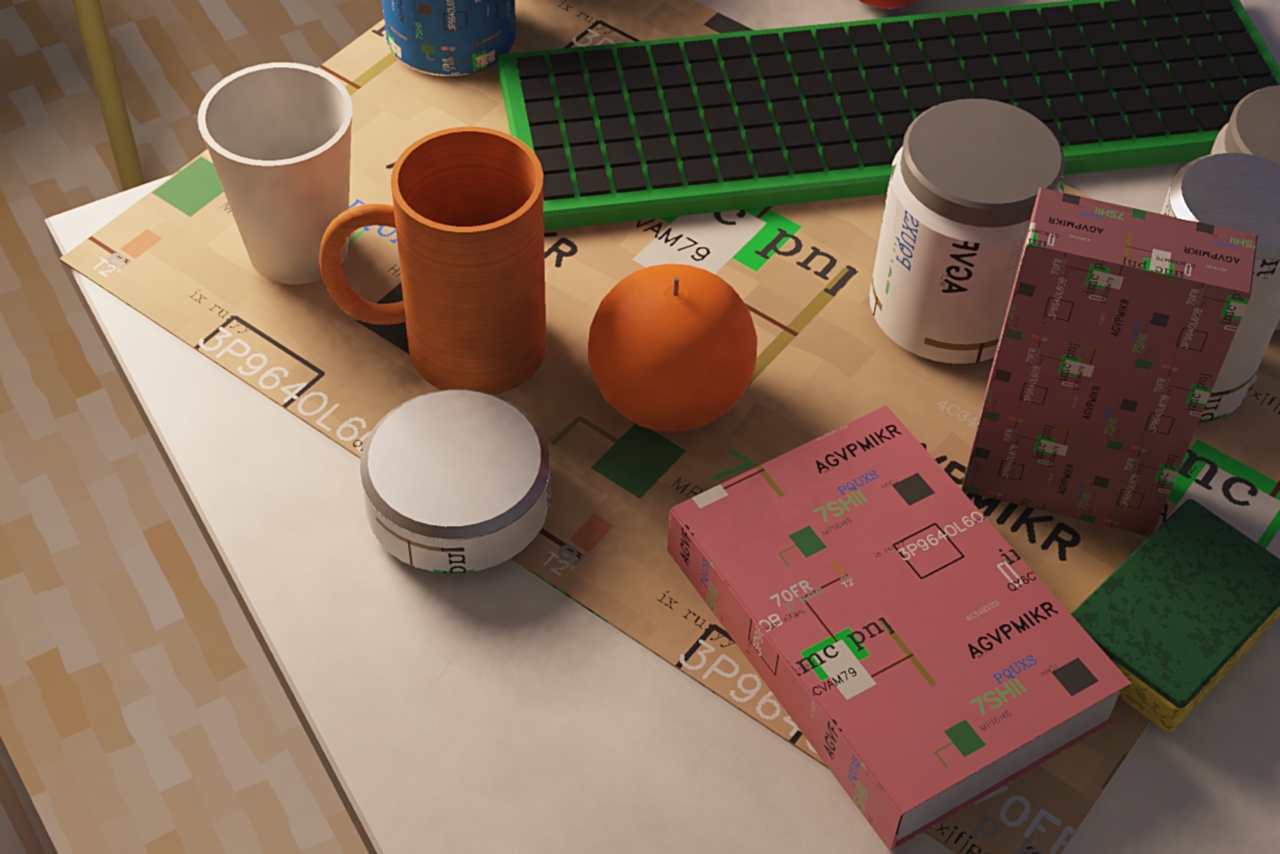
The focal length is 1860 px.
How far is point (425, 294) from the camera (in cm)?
85.0
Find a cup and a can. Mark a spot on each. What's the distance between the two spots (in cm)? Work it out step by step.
Cup: at (287, 190), depth: about 87.9 cm
Can: at (456, 481), depth: about 82.2 cm
Difference in the image plane: about 16.1 cm
Depth difference = 87.9 - 82.2 = 5.7 cm
Distance = sqrt(difference in the image plane^2 + depth difference^2) = sqrt(16.1^2 + 5.7^2) = 17.1 cm
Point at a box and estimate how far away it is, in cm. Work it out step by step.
Position in the image: (1107, 359)
Opposite edges: (1001, 334), (1211, 389)
Size in pixels = sqrt((1211 - 1001)^2 + (389 - 334)^2) = 217 px
Physical size: about 8.9 cm
Depth = focal length * physical size / size in pixels = 1860 * 8.9 / 217 = 76.3 cm
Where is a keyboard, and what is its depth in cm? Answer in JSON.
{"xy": [865, 98], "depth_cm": 101.5}
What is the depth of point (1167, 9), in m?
1.069
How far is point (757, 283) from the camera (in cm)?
94.9
